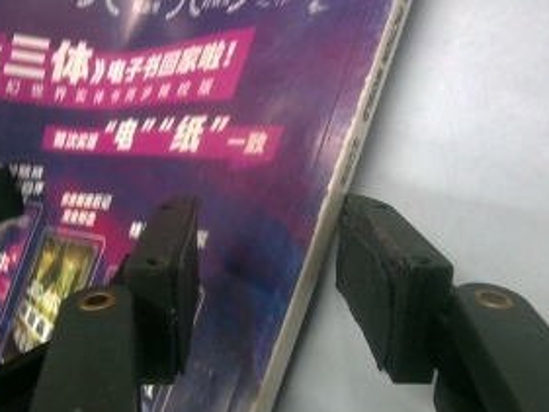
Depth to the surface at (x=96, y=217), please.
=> Its depth is about 15.5 cm.
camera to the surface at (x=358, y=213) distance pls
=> Close to 8.8 cm.
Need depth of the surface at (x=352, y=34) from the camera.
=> That's 12.1 cm.
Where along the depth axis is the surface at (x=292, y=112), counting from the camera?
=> 11.0 cm from the camera.
